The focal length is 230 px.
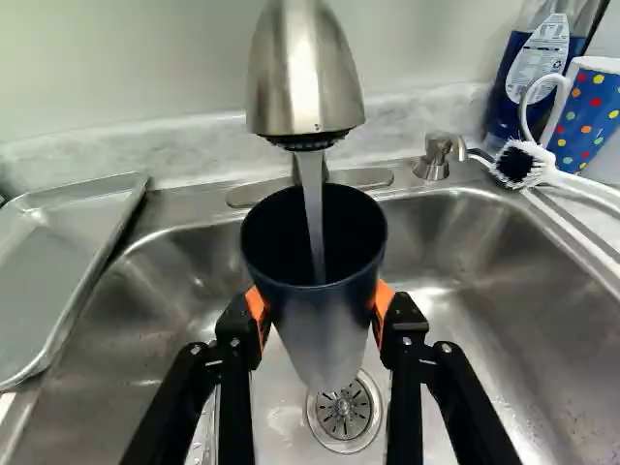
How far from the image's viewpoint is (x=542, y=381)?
0.926 ft

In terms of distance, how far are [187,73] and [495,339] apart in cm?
59.6

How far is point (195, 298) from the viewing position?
366 millimetres

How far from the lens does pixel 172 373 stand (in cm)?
10.7

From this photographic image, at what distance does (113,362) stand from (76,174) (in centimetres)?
32.2

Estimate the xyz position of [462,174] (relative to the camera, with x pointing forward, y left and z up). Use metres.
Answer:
(0.360, -0.224, 0.105)

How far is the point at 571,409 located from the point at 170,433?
398 millimetres

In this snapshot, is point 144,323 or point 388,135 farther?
point 388,135

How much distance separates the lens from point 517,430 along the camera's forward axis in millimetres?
279

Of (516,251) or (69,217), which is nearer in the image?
(516,251)

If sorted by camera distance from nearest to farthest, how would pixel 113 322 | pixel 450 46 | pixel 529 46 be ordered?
pixel 113 322 → pixel 529 46 → pixel 450 46

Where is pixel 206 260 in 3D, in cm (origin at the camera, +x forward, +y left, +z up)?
(34.7, 16.9, -2.7)

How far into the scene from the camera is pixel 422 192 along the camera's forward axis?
340 millimetres

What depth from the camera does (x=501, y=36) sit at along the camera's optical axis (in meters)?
0.34

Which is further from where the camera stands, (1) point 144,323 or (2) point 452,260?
(2) point 452,260

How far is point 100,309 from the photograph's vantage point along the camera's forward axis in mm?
252

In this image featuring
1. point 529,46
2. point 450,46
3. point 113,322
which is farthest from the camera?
point 450,46

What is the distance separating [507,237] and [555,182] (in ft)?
0.30

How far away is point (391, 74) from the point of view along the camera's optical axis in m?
0.36

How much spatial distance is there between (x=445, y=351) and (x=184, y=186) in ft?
1.41

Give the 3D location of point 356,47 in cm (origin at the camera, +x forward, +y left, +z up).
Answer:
(33.0, -5.3, 28.1)

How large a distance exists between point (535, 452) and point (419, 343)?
12.41 inches

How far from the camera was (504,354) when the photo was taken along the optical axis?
0.33 m
